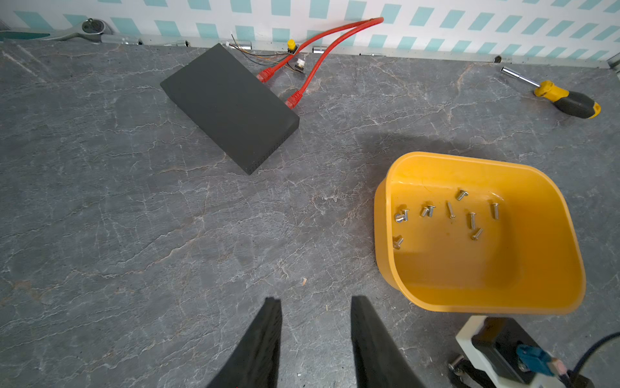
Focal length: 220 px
The black box at <231, 105> width?
10.0 cm

How long is it, the black box at <231, 105>?
16.0 cm

What is the depth value of the black box at <231, 105>?
28.5 cm

